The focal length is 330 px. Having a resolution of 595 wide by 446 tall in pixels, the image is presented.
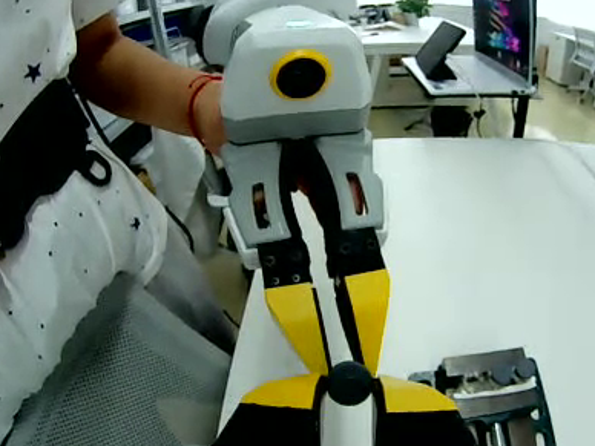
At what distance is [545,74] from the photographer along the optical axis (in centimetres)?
297.9

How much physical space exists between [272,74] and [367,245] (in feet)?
0.293

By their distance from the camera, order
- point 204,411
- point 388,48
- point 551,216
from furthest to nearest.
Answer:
1. point 388,48
2. point 551,216
3. point 204,411

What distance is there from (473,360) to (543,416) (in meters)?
0.103

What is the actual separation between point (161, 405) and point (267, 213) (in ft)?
0.789

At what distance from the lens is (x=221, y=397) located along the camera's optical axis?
0.317 meters

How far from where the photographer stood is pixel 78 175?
0.204 meters

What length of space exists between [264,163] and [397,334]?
244 millimetres

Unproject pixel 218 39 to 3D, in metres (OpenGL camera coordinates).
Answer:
(-0.042, 0.090, -0.140)

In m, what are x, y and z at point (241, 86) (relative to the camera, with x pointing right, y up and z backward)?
(-0.027, 0.062, -0.138)

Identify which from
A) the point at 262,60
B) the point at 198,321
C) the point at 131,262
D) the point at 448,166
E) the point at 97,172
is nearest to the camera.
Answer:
the point at 262,60

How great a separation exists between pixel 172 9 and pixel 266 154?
215.4 centimetres

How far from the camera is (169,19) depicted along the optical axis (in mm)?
1821

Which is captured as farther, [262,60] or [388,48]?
[388,48]

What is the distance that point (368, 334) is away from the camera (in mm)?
132

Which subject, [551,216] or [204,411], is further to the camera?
[551,216]

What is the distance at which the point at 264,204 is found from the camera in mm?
159

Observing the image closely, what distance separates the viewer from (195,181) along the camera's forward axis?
87.8 centimetres

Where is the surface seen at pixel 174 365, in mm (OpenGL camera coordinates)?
(-127, -140, -287)

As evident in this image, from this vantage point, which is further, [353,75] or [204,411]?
[204,411]

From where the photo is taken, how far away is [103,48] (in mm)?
269

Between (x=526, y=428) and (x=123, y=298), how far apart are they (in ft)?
1.215

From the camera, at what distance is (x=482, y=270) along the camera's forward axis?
35.3cm
